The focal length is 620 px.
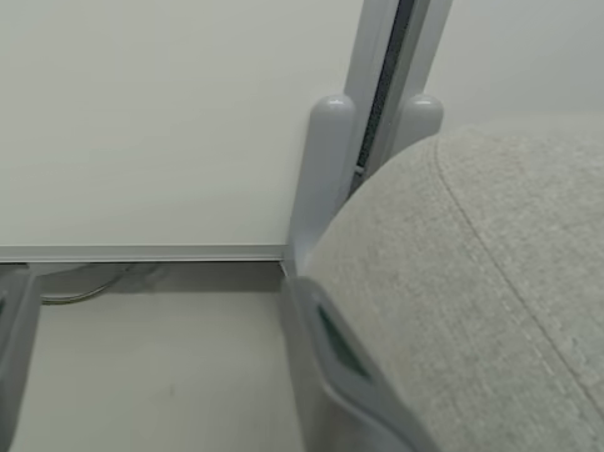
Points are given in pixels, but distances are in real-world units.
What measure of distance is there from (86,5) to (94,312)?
31.0cm

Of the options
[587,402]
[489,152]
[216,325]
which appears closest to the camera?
[587,402]

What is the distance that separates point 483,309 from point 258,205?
0.406 metres

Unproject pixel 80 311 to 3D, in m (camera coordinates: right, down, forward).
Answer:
(-0.230, 0.090, 0.608)

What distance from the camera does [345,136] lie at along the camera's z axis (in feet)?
1.864

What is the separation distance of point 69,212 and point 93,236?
35mm

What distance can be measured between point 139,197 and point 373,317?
0.369m

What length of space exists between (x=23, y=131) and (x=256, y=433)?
0.332 m

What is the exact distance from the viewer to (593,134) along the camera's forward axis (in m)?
0.270

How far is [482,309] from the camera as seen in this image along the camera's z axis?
7.95 inches

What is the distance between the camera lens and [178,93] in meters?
0.508

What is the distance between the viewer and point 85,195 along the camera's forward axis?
540 mm

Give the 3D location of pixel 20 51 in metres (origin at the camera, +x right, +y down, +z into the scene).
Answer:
(-0.219, -0.139, 0.453)

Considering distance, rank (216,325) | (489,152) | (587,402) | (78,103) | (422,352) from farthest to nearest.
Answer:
(216,325), (78,103), (489,152), (422,352), (587,402)

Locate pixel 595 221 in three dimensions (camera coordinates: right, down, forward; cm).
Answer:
(9.1, -0.1, 21.5)

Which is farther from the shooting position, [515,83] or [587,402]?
[515,83]

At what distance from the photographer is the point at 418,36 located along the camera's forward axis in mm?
542

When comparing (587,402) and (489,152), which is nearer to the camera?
(587,402)

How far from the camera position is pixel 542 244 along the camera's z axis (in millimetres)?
212

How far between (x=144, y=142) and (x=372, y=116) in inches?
8.17

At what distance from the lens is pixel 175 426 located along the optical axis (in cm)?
51.6

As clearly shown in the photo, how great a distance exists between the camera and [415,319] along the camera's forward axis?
0.716 ft

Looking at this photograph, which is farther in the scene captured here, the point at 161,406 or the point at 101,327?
the point at 101,327
